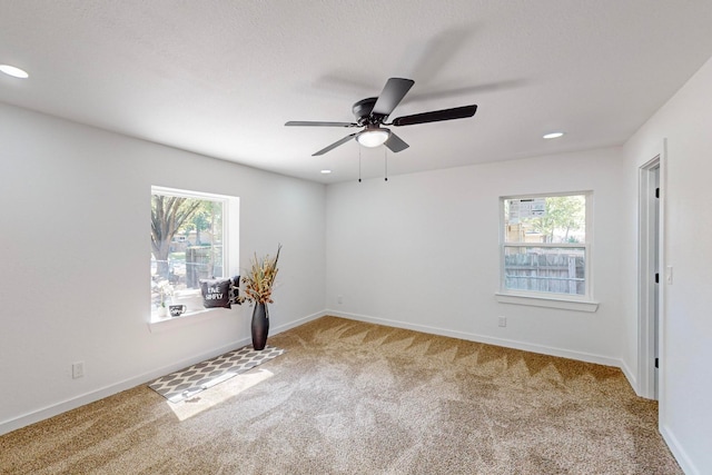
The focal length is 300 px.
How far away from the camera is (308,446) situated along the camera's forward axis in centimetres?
207

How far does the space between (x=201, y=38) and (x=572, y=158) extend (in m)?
3.88

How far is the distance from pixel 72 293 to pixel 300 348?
2345 millimetres

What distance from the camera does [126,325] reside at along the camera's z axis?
287cm

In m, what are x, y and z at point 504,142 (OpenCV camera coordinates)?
(1.56, -0.99, 3.15)

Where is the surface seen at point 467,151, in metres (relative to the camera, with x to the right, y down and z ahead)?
(1.29, -0.99, 3.48)

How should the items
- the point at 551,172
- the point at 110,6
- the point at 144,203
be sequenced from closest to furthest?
the point at 110,6 → the point at 144,203 → the point at 551,172

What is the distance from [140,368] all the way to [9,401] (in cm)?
86

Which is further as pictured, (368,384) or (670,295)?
(368,384)

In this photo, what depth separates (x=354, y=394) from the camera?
2754 mm

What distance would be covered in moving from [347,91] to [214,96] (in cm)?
93

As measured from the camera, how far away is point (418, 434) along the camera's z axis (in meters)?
2.20

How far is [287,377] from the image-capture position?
3074 millimetres

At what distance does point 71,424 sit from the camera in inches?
91.3

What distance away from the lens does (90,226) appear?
2641mm

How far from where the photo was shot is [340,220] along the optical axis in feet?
17.5

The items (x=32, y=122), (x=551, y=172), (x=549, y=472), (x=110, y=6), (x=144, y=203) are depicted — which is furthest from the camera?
(x=551, y=172)

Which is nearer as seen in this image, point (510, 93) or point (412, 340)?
point (510, 93)

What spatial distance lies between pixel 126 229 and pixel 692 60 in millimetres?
4336

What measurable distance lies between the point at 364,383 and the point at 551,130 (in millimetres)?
2992

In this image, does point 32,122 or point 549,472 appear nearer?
point 549,472

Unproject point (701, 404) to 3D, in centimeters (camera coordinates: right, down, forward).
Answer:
(194, 94, 169)

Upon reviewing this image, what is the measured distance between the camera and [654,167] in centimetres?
259
